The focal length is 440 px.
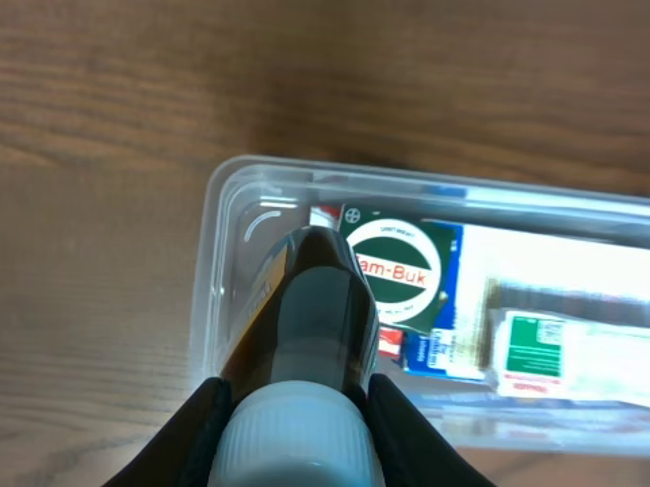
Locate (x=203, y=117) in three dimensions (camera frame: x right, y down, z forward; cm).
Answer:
(-8.5, -8.8, 29.9)

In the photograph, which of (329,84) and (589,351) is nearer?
(589,351)

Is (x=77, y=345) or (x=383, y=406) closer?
(x=383, y=406)

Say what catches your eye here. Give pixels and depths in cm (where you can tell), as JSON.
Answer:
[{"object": "ribbed white cap", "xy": [290, 440], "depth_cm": 6.9}, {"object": "container", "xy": [222, 215], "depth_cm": 29.8}, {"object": "round green-and-white label", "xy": [394, 271], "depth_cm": 23.4}, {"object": "small bottle", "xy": [304, 311]}]

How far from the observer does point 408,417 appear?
0.074 m

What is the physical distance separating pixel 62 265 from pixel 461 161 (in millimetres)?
289

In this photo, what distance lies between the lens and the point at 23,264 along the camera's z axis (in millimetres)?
275

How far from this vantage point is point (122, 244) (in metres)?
0.287

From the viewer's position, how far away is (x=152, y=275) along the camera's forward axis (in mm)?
290

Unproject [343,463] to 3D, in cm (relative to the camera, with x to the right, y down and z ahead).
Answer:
(0.3, 3.4, 6.8)

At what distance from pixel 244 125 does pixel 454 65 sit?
0.161 meters

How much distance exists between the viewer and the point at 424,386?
311mm

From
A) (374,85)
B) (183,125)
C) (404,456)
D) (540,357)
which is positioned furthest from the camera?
(374,85)

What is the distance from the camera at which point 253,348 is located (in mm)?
97

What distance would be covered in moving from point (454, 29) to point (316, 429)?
1.105ft

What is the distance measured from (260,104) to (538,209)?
0.651ft

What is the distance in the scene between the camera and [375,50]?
1.056 ft

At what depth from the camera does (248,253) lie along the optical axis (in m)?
0.302
